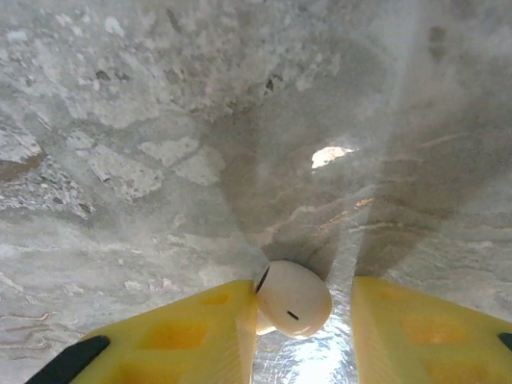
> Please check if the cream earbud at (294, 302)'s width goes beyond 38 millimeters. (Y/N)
N.
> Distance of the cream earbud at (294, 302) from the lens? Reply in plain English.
From where the picture was taken, the cream earbud at (294, 302) is about 8.4 centimeters away.
